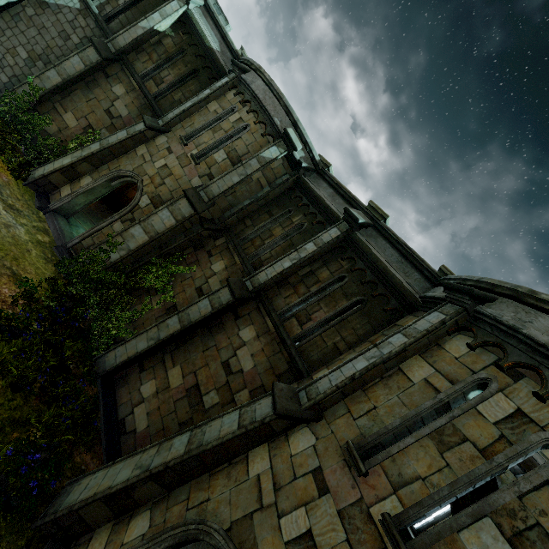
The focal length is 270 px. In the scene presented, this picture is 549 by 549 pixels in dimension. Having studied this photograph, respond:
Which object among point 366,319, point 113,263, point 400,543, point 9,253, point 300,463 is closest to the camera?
point 400,543

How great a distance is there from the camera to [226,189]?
10711 mm

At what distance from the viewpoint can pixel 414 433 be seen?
4359mm

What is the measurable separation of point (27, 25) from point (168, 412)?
16.9 metres

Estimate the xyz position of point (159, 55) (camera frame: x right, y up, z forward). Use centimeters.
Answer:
(-526, 1007, 1262)

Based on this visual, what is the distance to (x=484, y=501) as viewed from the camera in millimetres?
3506

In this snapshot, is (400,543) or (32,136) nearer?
(400,543)

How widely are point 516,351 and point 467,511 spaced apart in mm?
2515

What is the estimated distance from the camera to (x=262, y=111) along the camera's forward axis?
10758 mm

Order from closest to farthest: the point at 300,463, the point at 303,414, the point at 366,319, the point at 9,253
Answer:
the point at 300,463
the point at 303,414
the point at 366,319
the point at 9,253

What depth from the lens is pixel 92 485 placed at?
578 centimetres

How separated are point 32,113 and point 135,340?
11.1m

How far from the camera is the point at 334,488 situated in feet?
14.1

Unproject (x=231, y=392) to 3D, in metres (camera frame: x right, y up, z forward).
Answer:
(-1.24, -3.37, 7.84)

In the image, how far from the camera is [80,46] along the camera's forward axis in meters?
12.2

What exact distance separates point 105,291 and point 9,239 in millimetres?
3110

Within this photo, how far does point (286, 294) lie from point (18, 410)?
7205 millimetres

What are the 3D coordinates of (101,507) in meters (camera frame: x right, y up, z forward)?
(-3.47, -4.67, 5.51)

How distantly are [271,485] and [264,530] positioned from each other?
0.60m

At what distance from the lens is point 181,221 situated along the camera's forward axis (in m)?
10.5

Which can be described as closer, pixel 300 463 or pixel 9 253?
pixel 300 463

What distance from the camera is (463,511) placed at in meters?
3.53

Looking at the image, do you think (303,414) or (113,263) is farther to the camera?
(113,263)
